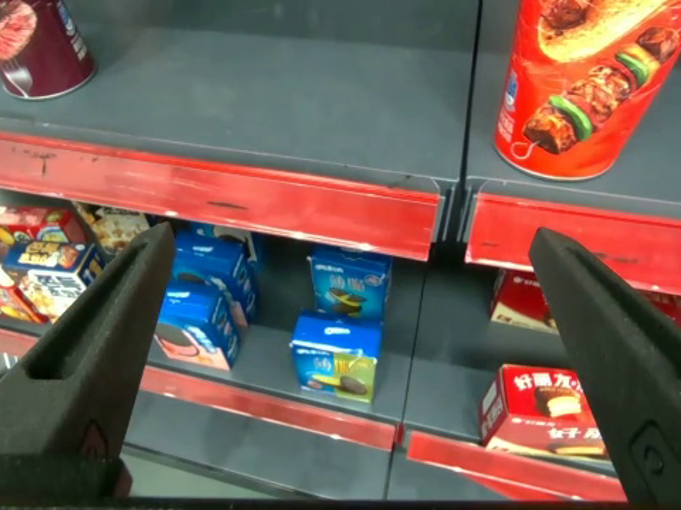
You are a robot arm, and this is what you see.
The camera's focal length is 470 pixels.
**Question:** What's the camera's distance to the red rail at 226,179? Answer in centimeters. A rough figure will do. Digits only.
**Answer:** 28

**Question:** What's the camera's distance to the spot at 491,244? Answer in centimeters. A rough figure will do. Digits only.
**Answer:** 27

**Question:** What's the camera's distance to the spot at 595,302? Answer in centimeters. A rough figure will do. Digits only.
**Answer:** 10

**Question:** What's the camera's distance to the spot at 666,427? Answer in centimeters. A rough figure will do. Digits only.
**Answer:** 8

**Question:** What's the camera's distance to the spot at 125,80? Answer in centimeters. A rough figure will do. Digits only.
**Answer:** 34

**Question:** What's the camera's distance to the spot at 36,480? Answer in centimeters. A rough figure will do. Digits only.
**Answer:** 6

